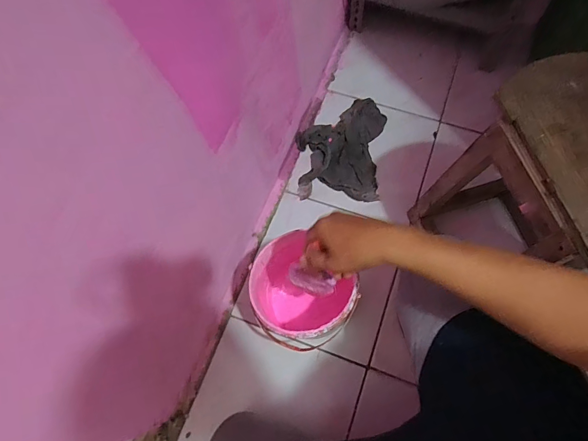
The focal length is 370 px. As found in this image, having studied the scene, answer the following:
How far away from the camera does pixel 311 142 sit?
0.881 m

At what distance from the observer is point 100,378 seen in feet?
1.492

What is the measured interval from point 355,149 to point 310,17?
29.2 cm

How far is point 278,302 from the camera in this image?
76.9 cm

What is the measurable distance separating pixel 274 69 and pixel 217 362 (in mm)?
569

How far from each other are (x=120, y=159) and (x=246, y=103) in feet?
0.797

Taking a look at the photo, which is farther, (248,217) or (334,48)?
(334,48)

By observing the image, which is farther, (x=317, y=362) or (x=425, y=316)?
(x=317, y=362)

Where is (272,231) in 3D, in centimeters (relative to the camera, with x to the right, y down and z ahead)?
(-4.7, 2.5, 84.4)

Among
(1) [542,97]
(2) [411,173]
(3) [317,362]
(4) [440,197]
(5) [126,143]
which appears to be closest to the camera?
(5) [126,143]

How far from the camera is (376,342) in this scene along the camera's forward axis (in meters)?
0.727

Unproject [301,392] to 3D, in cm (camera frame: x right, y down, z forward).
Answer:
(1.5, 33.5, 72.2)

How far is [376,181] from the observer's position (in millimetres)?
853

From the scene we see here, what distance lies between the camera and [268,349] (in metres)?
0.755

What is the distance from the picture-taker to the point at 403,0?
0.833 metres

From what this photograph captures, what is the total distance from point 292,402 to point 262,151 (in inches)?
19.20

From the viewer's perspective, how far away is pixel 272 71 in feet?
2.070

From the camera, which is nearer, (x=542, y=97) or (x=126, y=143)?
(x=126, y=143)

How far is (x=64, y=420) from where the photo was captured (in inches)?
16.81

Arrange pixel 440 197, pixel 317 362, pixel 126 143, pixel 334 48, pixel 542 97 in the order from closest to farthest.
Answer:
pixel 126 143 < pixel 542 97 < pixel 440 197 < pixel 317 362 < pixel 334 48

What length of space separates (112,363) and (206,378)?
0.323m

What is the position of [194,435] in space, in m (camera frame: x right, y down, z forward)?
(-0.184, 0.406, 0.718)

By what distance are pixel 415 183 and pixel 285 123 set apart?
13.03 inches
